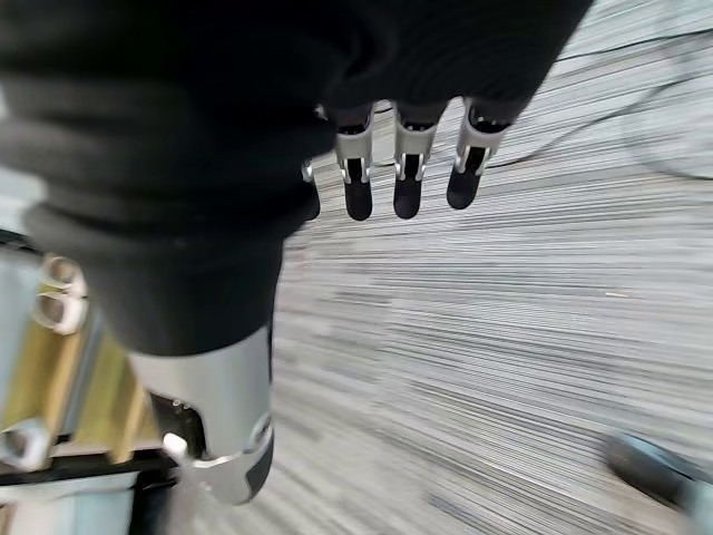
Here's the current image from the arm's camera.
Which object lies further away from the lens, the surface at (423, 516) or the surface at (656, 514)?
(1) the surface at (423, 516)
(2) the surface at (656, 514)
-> (1) the surface at (423, 516)
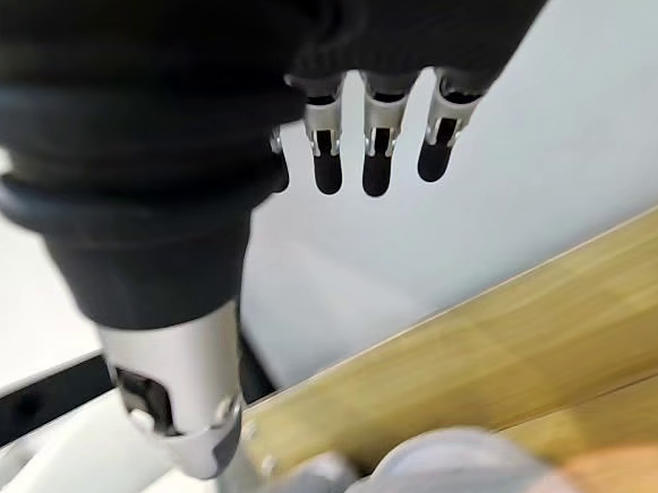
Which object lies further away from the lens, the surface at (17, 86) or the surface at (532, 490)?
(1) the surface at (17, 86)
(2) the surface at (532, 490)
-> (2) the surface at (532, 490)
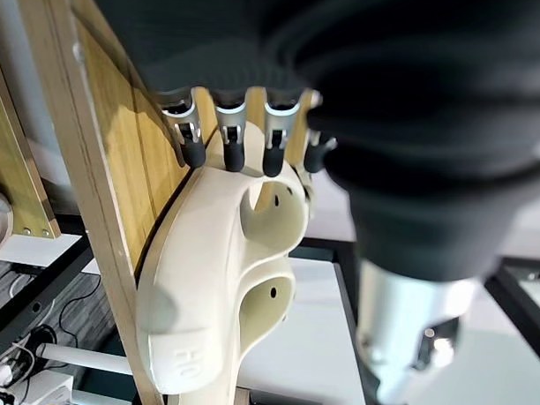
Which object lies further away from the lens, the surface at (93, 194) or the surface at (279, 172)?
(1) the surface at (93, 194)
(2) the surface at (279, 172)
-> (2) the surface at (279, 172)
